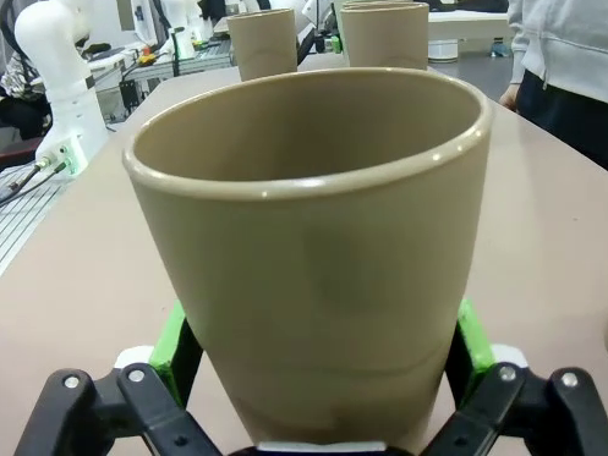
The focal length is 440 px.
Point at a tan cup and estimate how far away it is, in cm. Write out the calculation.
Pixel: (262, 34)
Edges: (234, 49), (295, 37)
Size in the image = √((295 - 234)² + (49 - 37)²) = 62 px
True size ≈ 7.7 cm
Depth = focal length × true size / size in the image = 440 × 7.7 / 62 = 54.6 cm
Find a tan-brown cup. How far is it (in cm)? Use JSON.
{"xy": [311, 218], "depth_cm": 6.5}
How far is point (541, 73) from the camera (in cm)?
63.6
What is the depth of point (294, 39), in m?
0.54
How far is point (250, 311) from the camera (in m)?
0.08
